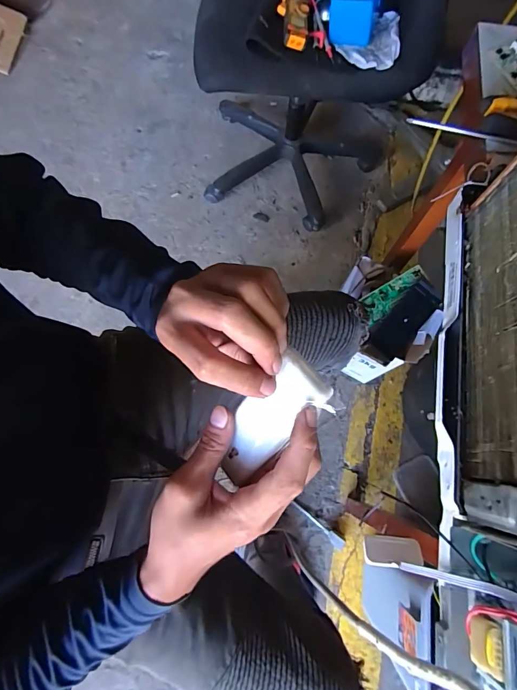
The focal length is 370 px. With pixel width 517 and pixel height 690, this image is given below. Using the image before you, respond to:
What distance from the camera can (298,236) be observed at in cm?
124.7

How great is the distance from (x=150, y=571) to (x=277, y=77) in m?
0.889

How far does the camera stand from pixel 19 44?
4.510 feet

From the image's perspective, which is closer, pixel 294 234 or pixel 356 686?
pixel 356 686

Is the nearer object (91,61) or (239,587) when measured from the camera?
(239,587)

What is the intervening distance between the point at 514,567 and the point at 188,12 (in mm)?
2000

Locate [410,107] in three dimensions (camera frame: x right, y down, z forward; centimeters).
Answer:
(56.8, -89.3, 136.0)

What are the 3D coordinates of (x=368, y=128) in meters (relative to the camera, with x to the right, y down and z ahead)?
(0.404, -0.804, 1.345)

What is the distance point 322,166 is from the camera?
132.2 centimetres

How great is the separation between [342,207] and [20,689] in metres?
1.390

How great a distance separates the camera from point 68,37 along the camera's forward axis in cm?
142.8

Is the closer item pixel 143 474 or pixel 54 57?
pixel 143 474

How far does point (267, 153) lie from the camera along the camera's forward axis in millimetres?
1209

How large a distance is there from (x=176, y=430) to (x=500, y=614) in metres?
0.394

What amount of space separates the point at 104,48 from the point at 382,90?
127.0 cm

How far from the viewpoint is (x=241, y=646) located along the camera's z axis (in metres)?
0.474

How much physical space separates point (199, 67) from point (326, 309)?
66.4 cm

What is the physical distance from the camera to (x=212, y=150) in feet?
4.285

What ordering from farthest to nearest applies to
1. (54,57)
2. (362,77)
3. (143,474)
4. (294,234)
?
(54,57), (294,234), (362,77), (143,474)

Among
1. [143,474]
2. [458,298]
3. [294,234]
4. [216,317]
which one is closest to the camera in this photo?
[216,317]

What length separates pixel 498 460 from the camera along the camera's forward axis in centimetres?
27.9

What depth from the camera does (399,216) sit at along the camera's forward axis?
126.0cm

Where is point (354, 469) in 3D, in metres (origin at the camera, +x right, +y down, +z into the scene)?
(0.263, 0.336, 1.054)
